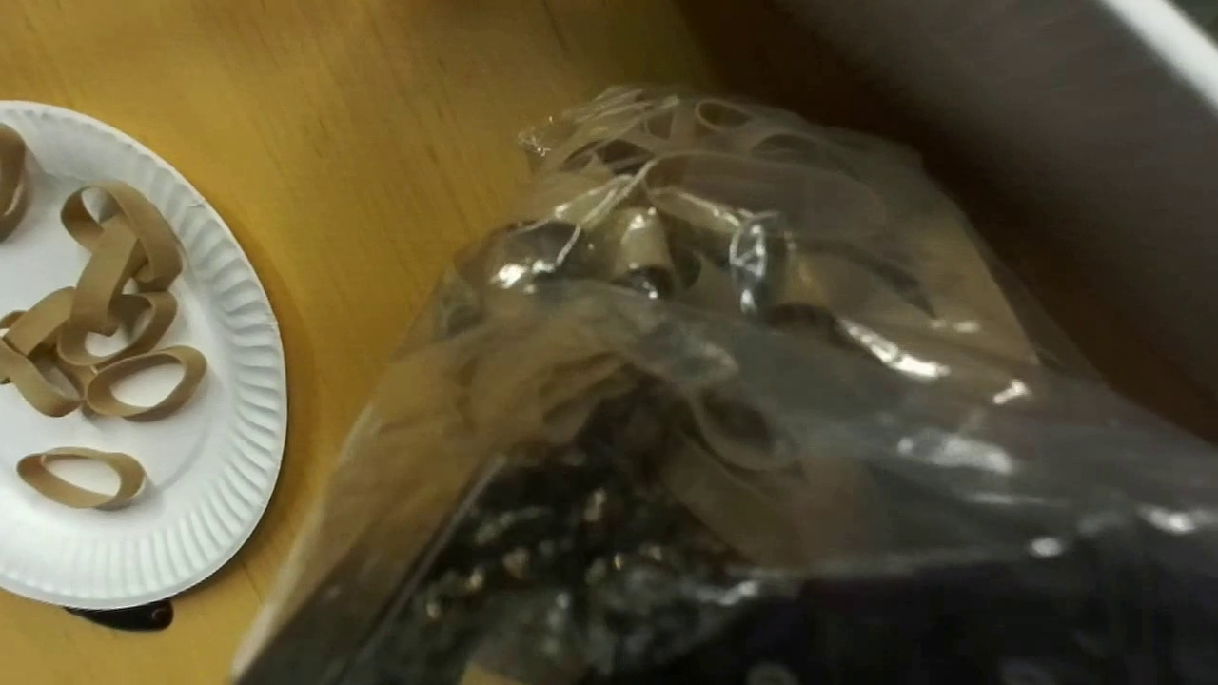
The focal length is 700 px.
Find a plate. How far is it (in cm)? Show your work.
Position in the image: (223, 419)
Edges: (143, 146), (143, 605)
Apparent size = 605 - 146 = 459 px
Real size ≈ 20.2 cm
Depth = focal length * real size / apparent size = 700 * 20.2 / 459 = 30.8 cm
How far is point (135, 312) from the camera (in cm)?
29.8
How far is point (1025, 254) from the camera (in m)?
0.244
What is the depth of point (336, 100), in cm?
27.2
